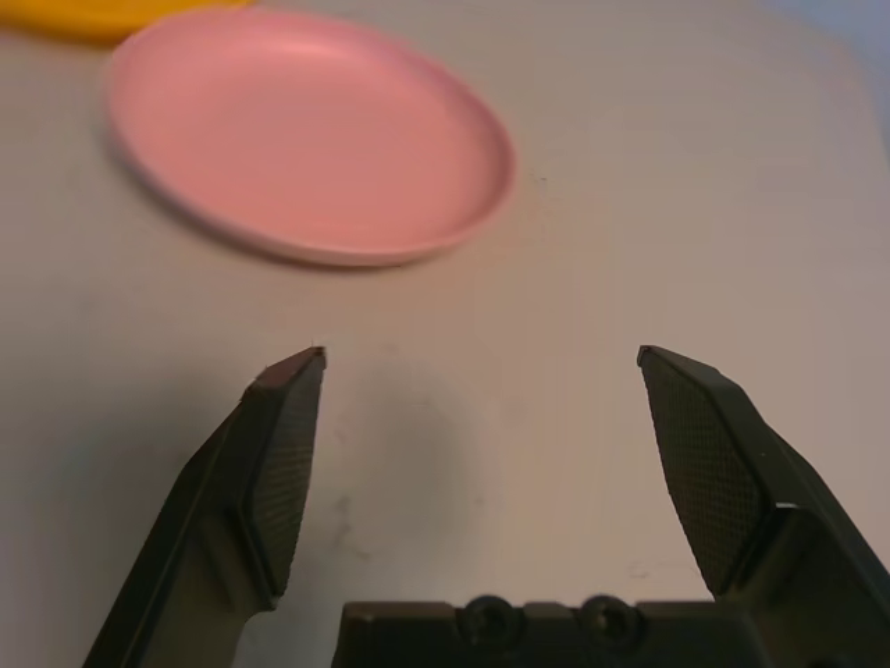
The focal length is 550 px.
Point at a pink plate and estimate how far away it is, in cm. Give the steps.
Pixel: (308, 132)
Edge pixels: (106, 104), (513, 172)
Span in pixels = sqrt((513 - 106)^2 + (172 - 104)^2) = 413 px
Physical span ≈ 19.5 cm
Depth = focal length * physical span / span in pixels = 550 * 19.5 / 413 = 26.0 cm
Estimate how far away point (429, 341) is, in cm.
23.8
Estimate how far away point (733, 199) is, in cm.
38.7
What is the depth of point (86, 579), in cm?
15.3
